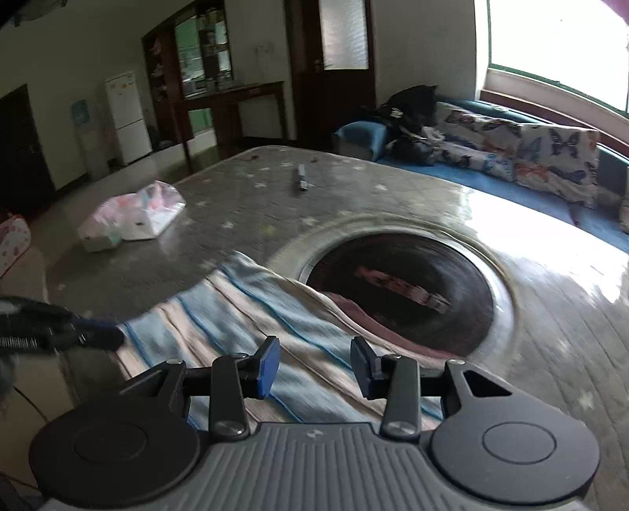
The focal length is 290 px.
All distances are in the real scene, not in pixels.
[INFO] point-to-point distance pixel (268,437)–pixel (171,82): 5.09 m.
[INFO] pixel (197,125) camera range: 4.14 m.
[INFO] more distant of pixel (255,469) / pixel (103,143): Pixel (103,143).
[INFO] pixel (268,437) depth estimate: 0.05 m.
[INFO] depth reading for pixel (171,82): 3.49 m.
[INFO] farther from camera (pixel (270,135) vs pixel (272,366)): Pixel (270,135).
